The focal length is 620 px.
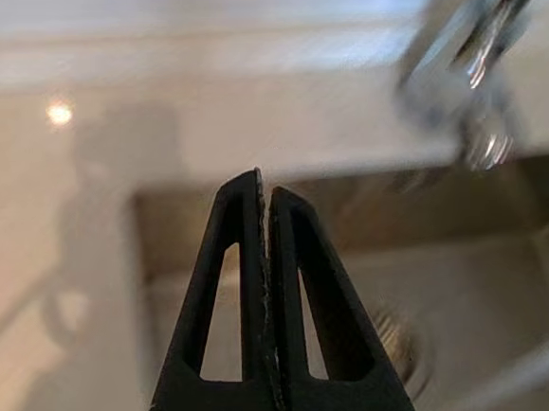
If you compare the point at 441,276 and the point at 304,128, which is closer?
the point at 304,128

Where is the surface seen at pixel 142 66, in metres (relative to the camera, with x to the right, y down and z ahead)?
(-0.102, -0.107, 0.474)

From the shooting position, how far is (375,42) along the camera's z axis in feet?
1.713

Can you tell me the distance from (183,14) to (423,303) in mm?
417

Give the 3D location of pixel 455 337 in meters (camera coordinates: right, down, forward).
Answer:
(0.193, 0.143, 0.690)

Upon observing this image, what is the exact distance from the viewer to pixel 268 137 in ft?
1.621

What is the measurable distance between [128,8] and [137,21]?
0.048ft

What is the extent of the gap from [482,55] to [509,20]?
3.5cm

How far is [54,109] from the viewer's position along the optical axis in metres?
0.459

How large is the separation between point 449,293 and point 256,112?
0.342 metres

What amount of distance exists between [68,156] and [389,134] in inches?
10.12

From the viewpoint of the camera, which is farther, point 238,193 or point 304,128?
point 304,128

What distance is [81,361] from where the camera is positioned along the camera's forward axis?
384 millimetres

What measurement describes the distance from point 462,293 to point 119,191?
43.2 centimetres

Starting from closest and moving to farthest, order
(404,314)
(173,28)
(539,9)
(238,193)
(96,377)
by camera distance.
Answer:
1. (238,193)
2. (96,377)
3. (173,28)
4. (539,9)
5. (404,314)

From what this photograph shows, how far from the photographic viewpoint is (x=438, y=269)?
0.719 meters

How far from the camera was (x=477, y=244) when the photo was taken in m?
0.741

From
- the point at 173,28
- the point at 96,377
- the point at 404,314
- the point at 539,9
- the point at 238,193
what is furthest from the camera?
the point at 404,314

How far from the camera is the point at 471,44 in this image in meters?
0.461

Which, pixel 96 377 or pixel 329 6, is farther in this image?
pixel 329 6

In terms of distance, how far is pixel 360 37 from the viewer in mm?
510

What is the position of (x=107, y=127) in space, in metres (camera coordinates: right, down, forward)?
(-0.128, -0.060, 0.464)

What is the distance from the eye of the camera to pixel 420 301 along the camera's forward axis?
698 mm
